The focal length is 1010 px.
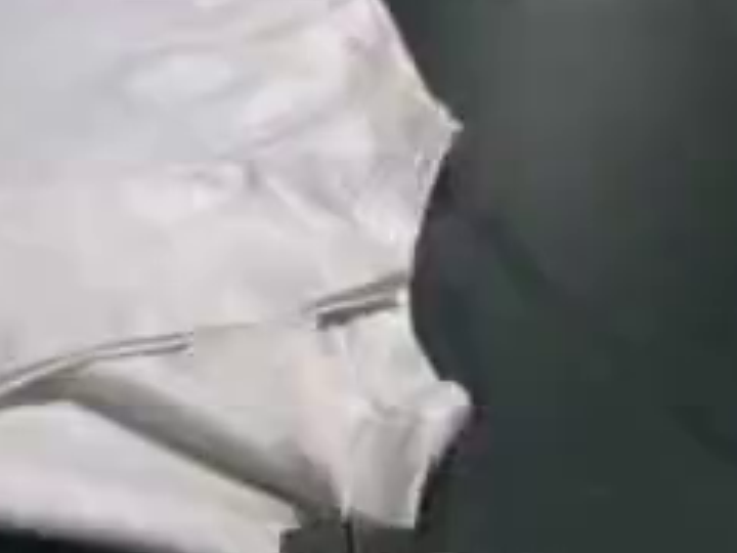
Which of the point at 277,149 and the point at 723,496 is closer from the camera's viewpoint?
the point at 723,496

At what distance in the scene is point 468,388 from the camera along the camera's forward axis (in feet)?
0.899

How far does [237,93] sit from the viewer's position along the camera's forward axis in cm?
39.4

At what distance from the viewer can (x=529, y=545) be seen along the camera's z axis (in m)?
0.230

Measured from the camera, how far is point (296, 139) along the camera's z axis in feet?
1.186

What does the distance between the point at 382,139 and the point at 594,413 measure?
0.460ft

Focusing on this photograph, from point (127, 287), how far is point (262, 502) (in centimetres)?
8.3

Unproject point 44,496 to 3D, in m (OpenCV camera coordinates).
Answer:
(-0.072, 0.048, 0.215)

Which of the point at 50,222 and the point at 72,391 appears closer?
the point at 72,391

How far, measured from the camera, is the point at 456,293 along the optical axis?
1.016 ft

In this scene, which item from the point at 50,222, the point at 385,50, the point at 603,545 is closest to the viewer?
the point at 603,545

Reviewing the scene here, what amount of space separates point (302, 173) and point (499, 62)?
15.7cm

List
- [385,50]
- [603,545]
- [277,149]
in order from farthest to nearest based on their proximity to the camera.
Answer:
[385,50], [277,149], [603,545]

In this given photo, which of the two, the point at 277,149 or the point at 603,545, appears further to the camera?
the point at 277,149

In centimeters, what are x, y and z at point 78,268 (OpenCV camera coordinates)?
(-8.0, -0.2, 27.1)

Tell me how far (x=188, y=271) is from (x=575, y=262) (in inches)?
5.05

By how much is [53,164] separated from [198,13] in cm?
15.9

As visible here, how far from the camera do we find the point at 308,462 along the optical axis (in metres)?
0.212

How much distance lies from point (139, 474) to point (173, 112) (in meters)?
0.193

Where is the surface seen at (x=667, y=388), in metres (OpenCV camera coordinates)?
(0.081, 0.031, 0.280)

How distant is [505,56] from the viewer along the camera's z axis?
18.21 inches

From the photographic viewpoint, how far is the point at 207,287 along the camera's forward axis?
27.0 cm

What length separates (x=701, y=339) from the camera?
11.75 inches
